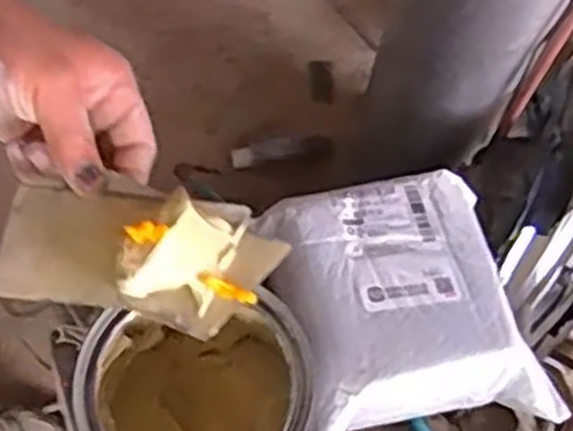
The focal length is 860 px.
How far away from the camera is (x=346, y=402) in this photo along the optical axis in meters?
0.587

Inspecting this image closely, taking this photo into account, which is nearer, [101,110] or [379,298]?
[101,110]

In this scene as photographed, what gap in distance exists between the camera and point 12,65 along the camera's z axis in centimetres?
46.1

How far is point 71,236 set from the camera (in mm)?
469

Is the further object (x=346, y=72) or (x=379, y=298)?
(x=346, y=72)

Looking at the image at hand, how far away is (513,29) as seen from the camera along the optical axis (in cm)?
102.2

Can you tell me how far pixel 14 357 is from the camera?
1384 millimetres

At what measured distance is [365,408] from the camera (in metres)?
0.609

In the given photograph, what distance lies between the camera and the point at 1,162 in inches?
57.64

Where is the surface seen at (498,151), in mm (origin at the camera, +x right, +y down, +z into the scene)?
(308, -94, 1253)

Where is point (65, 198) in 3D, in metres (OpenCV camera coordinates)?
(-0.126, -0.010, 0.486)

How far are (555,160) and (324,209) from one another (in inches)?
23.72

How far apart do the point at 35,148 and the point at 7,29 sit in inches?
2.77

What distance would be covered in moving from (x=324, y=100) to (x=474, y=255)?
39.66 inches

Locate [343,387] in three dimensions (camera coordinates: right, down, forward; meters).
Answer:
(0.038, 0.116, 0.587)

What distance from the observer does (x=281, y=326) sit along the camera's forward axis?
1.871ft

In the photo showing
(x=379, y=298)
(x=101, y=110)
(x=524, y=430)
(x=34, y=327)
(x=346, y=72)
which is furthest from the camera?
(x=346, y=72)

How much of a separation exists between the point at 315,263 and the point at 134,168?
0.587 feet

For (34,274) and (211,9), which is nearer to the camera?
(34,274)

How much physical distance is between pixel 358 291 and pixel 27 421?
874mm

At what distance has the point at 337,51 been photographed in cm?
173.6

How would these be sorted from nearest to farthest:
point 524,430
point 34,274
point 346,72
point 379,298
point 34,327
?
point 34,274, point 379,298, point 524,430, point 34,327, point 346,72

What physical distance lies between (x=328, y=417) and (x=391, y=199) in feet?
0.586
